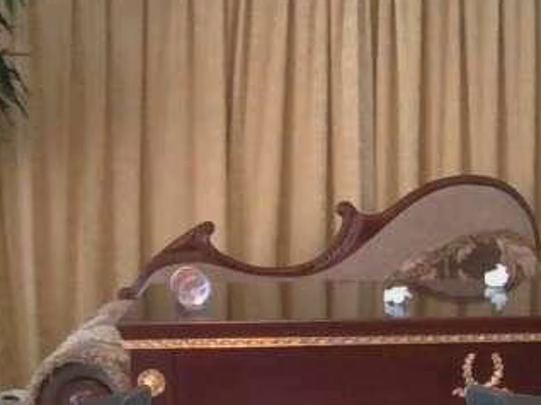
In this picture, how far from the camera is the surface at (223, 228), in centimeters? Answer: Maybe 318 cm.
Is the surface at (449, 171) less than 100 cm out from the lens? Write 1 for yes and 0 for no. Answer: 0
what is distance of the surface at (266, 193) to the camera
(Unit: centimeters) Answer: It's roughly 321 cm from the lens.
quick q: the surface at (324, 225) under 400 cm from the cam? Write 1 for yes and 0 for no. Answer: 1
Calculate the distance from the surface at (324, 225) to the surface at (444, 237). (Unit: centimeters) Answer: It's about 72 cm.
